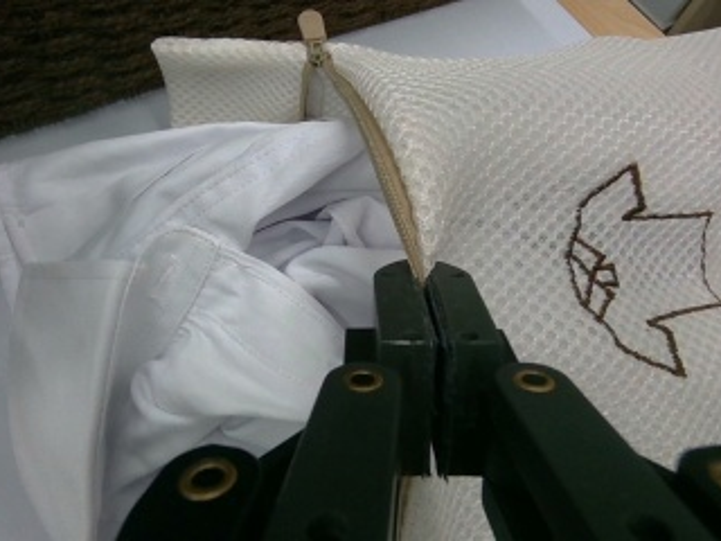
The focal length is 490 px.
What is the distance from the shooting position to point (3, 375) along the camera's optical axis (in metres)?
0.19

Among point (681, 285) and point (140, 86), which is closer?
point (681, 285)

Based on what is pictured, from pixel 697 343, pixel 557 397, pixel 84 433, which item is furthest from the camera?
pixel 697 343

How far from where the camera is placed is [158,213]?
0.14m

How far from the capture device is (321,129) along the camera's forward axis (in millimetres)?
162

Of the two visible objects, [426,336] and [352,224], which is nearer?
[426,336]

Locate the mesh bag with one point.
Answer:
(577, 147)

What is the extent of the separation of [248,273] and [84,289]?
0.131 ft

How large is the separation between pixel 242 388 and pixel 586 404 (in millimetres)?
87

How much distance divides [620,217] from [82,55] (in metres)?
0.23

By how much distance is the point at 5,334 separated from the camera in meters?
0.20

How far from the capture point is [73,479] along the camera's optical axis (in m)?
0.11

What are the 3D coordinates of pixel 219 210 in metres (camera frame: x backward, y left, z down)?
(-0.142, 0.040, -0.017)

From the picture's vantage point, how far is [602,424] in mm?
61

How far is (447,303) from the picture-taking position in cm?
9.0

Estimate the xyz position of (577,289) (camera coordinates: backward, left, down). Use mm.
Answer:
(-143, -64, 6)

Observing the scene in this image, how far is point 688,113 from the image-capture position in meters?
0.15

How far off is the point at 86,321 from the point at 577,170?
0.447ft
